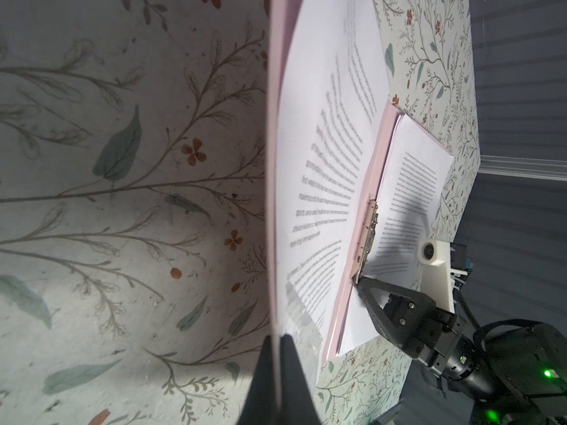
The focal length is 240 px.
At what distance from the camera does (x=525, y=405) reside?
0.274m

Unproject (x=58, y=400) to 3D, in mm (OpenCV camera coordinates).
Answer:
(-112, 87, 115)

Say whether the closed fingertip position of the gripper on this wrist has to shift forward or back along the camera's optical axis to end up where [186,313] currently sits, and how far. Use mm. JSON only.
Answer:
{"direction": "forward", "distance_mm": 60}

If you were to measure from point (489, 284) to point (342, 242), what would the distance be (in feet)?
2.325

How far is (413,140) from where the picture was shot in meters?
0.337

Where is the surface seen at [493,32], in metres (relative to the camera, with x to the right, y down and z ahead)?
(0.385, -0.310, 0.449)

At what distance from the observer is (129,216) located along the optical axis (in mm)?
119

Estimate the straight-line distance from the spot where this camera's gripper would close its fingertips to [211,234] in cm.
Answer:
8.4

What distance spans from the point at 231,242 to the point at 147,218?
2.26 inches

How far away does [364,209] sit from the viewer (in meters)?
0.277

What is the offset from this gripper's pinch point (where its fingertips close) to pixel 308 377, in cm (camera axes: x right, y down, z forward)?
(2.9, 10.7, 15.1)

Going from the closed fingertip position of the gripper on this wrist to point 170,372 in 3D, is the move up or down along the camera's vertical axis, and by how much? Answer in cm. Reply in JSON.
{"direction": "down", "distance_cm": 4.8}

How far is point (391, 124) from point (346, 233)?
136 mm

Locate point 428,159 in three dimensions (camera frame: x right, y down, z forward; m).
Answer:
(0.234, -0.080, 0.394)

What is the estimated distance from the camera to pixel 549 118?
563 millimetres

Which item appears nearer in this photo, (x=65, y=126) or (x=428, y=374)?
(x=65, y=126)

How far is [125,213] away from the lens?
0.386 feet

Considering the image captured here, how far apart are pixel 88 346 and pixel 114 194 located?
7.4 centimetres

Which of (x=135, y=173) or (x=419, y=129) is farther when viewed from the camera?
(x=419, y=129)

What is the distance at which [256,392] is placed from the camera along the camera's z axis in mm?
66

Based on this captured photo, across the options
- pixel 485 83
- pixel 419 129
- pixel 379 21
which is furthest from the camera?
pixel 485 83

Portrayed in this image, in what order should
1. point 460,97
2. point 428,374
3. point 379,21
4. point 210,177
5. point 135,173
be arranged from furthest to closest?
point 460,97 > point 428,374 > point 379,21 > point 210,177 > point 135,173

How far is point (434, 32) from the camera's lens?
1.043 ft

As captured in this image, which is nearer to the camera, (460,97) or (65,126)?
(65,126)

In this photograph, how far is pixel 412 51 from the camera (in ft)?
0.944

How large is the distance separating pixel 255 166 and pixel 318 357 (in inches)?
8.79
